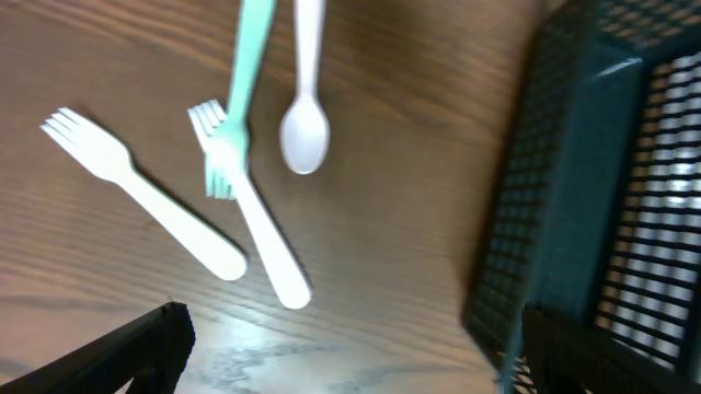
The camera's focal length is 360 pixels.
> Imagine arms parked at each side of the frame. Which arm, right or left, would need to stretch less to reach the dark basket at pixel [589, 255]?
right
> To shove the dark basket at pixel [589, 255] toward the middle of the image, which side of it do you press on, right or left?
right
